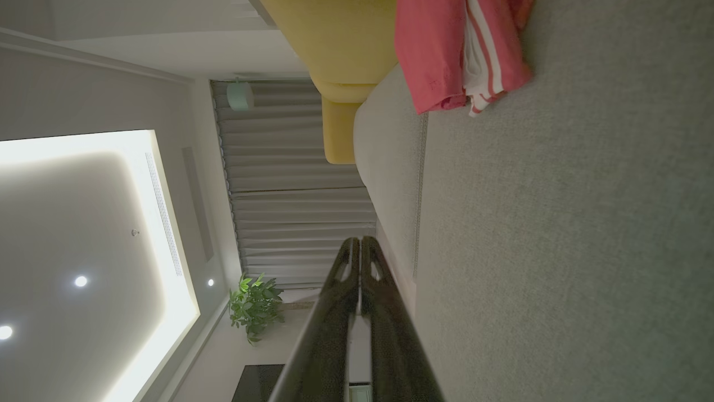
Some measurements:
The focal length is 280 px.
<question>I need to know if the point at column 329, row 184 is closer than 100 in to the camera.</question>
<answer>No.</answer>
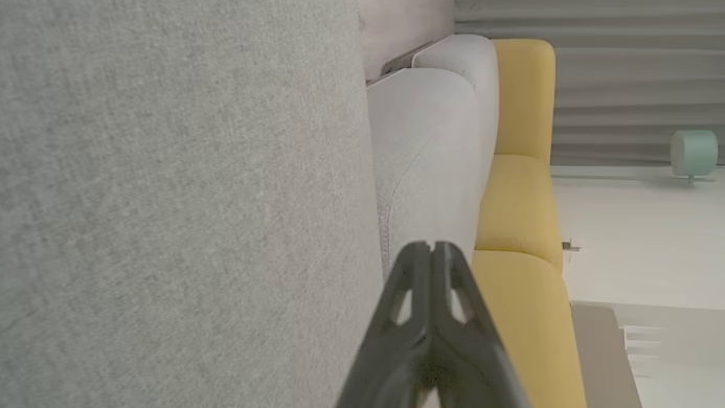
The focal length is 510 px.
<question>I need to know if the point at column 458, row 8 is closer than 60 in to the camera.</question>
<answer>No.</answer>
